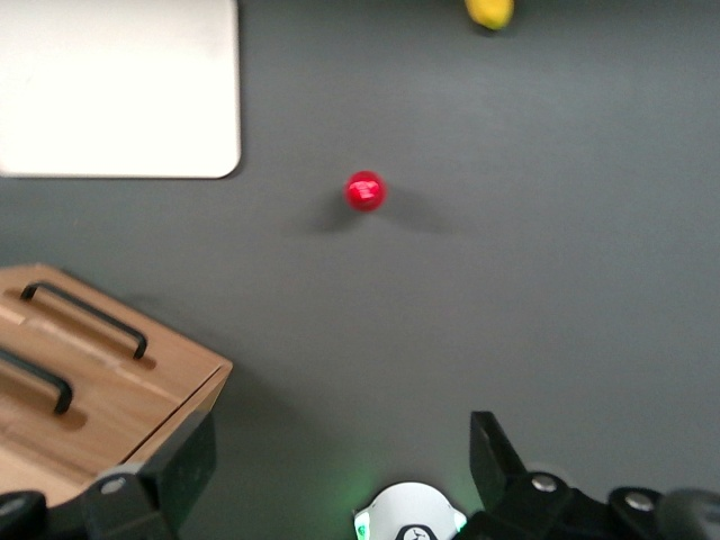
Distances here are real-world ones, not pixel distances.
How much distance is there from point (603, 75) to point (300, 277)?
548 millimetres

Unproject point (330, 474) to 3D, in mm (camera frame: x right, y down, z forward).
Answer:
(-59, 343, 726)

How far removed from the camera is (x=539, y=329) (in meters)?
0.69

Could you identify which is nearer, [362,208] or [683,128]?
[362,208]

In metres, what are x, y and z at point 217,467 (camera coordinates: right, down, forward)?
(-0.247, 0.330, 0.722)

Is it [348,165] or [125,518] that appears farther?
[348,165]

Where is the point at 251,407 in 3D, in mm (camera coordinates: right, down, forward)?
(-186, 225, 708)

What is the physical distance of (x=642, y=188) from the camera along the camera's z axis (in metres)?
0.67

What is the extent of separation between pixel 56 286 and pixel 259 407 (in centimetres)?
34.4

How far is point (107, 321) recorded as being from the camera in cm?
59.0

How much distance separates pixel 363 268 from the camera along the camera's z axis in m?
0.68

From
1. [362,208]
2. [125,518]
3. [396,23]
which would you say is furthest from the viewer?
[396,23]

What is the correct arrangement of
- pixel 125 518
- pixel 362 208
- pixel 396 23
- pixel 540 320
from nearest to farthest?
pixel 125 518, pixel 362 208, pixel 396 23, pixel 540 320

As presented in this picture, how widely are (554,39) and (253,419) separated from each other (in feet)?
2.46

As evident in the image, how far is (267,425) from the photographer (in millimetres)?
713

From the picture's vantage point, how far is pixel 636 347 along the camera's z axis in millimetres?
701

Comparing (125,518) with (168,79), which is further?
(168,79)

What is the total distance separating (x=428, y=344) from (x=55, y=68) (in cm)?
69.8

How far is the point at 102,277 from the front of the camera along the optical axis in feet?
2.22

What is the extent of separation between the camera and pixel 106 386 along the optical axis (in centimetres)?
49.6

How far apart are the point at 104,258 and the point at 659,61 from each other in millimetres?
896

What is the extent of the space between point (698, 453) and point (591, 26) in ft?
2.35

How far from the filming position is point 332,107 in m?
0.64
